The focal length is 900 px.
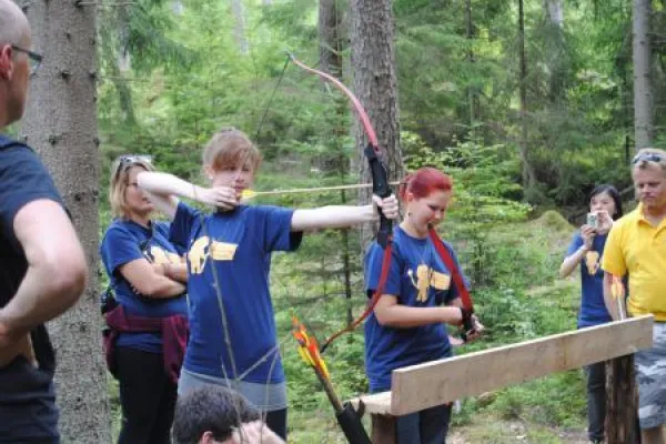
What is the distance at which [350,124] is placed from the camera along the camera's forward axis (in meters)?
7.88

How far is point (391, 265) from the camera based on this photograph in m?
3.93

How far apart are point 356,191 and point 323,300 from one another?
1.08 m

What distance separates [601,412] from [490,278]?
315 cm

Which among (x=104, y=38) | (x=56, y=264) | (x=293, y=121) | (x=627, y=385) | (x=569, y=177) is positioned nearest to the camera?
(x=56, y=264)

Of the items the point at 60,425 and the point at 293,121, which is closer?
the point at 60,425

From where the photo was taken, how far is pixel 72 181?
13.7 ft

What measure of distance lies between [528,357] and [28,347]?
2.58 metres

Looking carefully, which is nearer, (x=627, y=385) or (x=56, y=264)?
(x=56, y=264)

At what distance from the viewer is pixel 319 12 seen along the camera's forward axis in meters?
11.8

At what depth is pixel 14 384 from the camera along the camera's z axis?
184 cm

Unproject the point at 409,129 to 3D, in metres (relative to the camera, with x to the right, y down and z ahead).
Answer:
(1.28, -1.56, 15.13)

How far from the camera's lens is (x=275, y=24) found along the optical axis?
46.9 ft

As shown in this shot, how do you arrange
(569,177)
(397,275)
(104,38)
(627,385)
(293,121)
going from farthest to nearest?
(569,177), (104,38), (293,121), (627,385), (397,275)

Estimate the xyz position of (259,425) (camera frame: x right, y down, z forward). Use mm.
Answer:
(-229, 631, 2787)

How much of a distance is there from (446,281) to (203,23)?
17245 millimetres

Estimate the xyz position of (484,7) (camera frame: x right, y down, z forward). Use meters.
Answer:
(2.90, -4.11, 17.23)

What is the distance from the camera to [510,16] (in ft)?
59.1

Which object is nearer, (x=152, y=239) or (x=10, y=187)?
(x=10, y=187)

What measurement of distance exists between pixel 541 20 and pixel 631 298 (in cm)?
1329

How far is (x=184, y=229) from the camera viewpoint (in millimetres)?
3725

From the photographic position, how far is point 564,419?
7.14 metres

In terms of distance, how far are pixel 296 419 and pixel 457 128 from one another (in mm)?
9924
